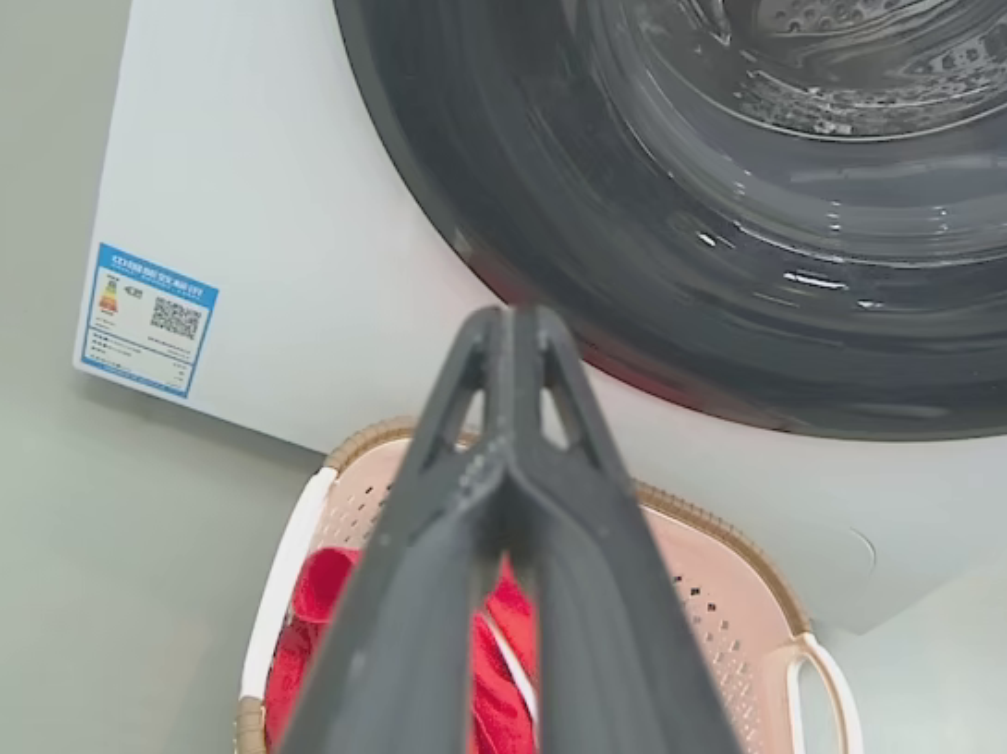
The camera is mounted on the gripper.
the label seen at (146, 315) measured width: 0.072 meters
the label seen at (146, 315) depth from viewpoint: 0.545 meters
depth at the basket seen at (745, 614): 0.524 meters
